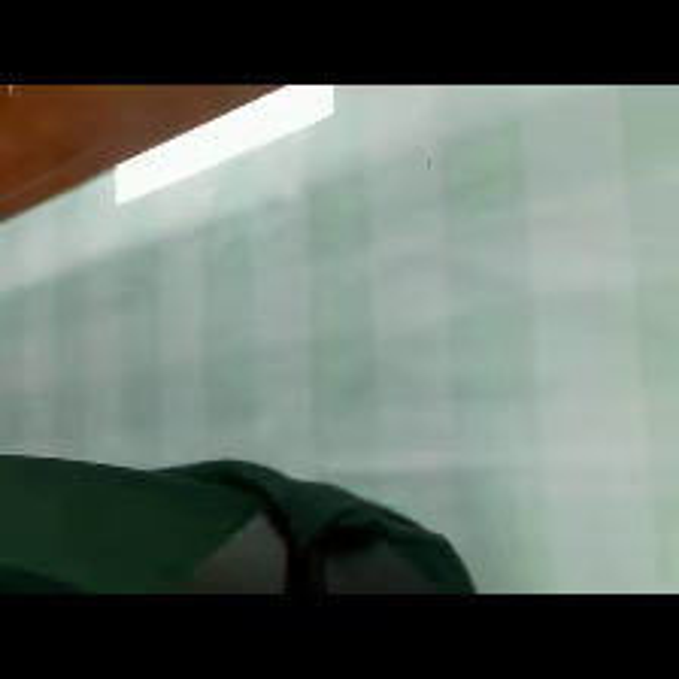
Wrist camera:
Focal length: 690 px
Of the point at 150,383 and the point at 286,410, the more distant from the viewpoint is the point at 150,383.
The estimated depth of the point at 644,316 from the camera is 26.5 cm.
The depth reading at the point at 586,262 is 28.0 cm.
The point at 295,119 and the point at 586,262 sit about 18.5 cm from each other.
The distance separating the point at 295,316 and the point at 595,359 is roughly 15.7 cm.
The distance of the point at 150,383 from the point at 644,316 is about 29.1 cm.
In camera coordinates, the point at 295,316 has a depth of 37.5 cm.
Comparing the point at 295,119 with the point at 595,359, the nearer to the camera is the point at 595,359.
